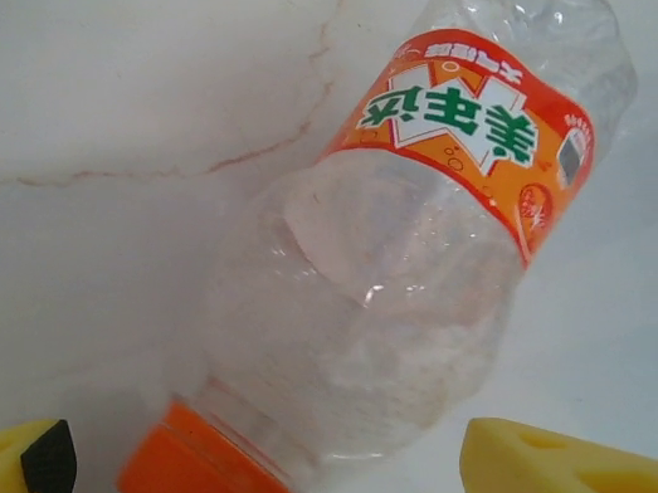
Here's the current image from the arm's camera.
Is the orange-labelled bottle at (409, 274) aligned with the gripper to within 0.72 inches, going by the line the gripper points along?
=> no
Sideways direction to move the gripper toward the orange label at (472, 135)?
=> right
